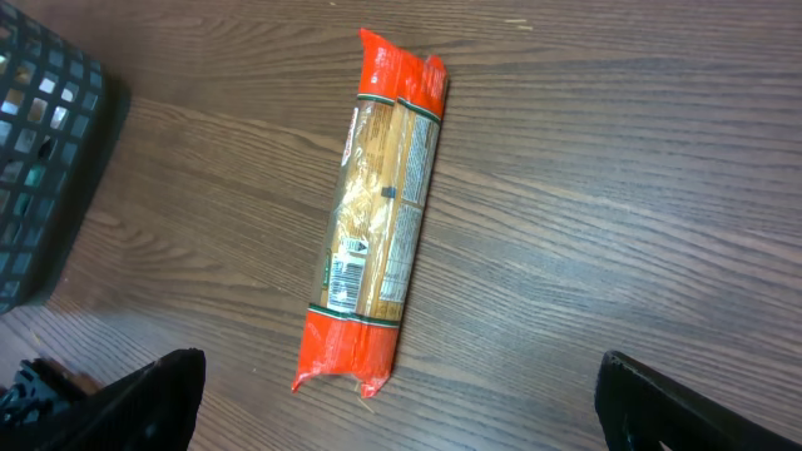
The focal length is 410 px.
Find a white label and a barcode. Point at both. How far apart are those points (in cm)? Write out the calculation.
White label: pixel (410, 213), depth: about 34.6 cm
Barcode: pixel (346, 264), depth: about 32.3 cm
Difference in the image plane: about 6.6 cm
Depth difference = 34.6 - 32.3 = 2.3 cm
Straight-line distance = sqrt(difference in the image plane^2 + depth difference^2) = sqrt(6.6^2 + 2.3^2) = 7.0 cm
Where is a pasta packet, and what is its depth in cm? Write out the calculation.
Position in the image: (355, 312)
Edge pixels: (343, 374), (405, 51)
Apparent span = sqrt((405 - 343)^2 + (374 - 51)^2) = 329 px
Actual span: about 27.0 cm
Distance from the camera = focal length * actual span / apparent span = 410 * 27.0 / 329 = 33.6 cm
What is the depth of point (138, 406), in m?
0.073
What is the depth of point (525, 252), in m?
0.328
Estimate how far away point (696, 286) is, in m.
0.281
